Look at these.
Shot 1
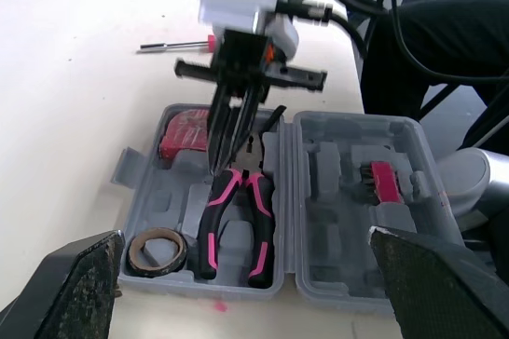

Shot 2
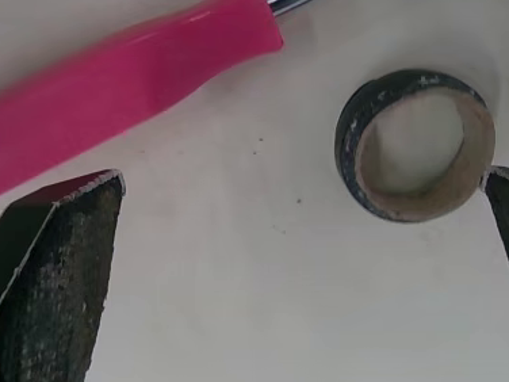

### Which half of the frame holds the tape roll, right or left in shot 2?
Right.

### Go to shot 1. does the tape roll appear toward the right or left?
Left.

